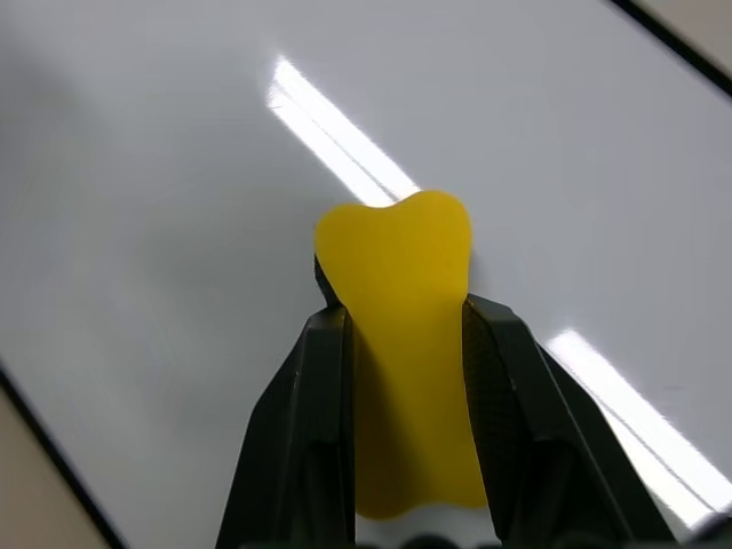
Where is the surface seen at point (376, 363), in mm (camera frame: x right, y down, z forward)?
(3, 19, 94)

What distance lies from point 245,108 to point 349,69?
1.25 inches

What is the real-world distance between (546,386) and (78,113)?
5.79 inches

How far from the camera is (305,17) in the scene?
0.426ft

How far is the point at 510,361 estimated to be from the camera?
0.070 meters

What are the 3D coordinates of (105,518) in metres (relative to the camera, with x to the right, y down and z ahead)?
(-0.069, 0.067, 0.121)

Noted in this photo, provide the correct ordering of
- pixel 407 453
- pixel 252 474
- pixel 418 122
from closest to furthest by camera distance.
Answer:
pixel 252 474, pixel 407 453, pixel 418 122

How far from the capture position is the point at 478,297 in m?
0.096

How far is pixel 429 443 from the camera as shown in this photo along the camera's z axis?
0.092 m

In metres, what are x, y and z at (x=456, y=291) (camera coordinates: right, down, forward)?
(0.021, 0.004, 0.096)

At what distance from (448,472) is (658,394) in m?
0.059

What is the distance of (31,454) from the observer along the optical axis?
0.420ft

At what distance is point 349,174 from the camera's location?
0.124 m

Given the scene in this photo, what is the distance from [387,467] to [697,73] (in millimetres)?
127

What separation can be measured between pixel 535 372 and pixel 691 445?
2.83 inches

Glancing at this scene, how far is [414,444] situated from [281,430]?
3.8 cm

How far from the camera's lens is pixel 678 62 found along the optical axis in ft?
0.387

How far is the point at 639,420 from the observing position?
0.360ft

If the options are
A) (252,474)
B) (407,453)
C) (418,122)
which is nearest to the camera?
(252,474)

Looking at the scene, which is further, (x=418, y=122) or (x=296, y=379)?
(x=418, y=122)

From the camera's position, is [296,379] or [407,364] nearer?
[296,379]

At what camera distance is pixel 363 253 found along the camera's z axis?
9.6cm

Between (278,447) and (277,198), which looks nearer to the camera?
(278,447)
